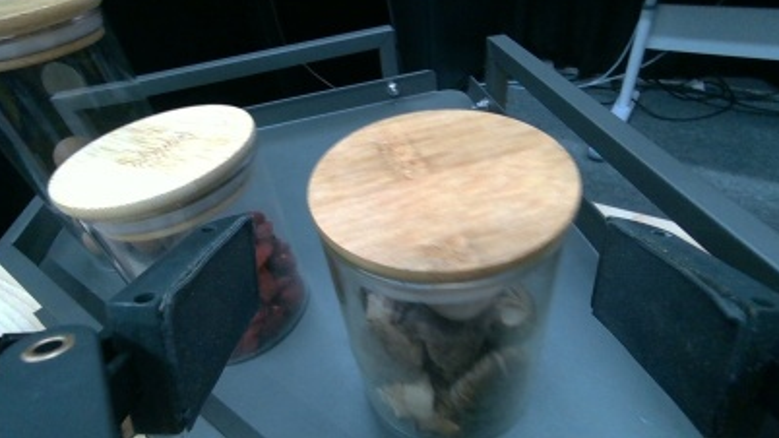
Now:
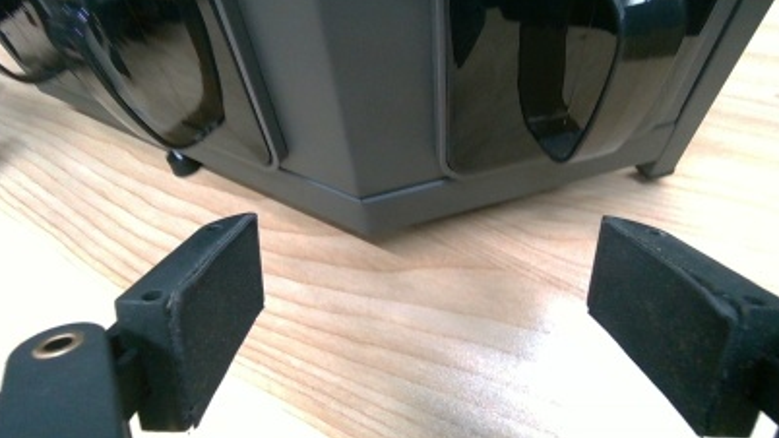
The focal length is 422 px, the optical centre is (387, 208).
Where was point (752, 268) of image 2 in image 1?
out of view
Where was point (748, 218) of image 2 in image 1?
out of view
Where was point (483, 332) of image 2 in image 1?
out of view
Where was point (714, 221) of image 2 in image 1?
out of view
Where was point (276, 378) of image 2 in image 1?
out of view
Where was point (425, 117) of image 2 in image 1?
out of view
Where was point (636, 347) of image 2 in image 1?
on the gripper
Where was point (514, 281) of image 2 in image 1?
out of view
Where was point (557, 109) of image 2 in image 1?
out of view
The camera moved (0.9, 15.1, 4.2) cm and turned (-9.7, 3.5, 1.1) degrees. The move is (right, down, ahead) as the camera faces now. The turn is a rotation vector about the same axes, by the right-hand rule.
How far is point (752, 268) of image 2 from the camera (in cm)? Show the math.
Match in image 1: out of view, so can't triangulate
Estimated depth ≈ 15.9 cm
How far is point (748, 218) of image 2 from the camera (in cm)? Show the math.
Match in image 1: out of view, so can't triangulate
Estimated depth ≈ 17.3 cm
